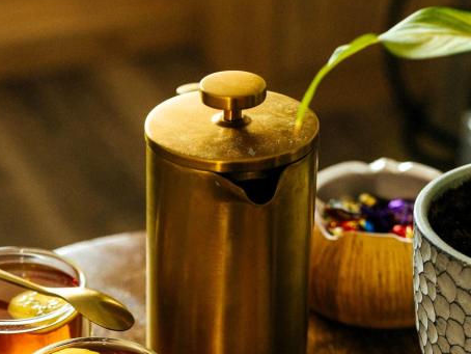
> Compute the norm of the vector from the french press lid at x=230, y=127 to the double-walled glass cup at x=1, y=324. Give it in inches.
6.8 in
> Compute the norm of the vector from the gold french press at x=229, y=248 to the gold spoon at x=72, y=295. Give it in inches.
4.0 in
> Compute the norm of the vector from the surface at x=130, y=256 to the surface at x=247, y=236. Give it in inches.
9.9 in
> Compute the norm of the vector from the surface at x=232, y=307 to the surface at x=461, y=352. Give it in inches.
5.1 in
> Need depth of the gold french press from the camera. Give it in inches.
33.5 in
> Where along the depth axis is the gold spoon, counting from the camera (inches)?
35.1 in
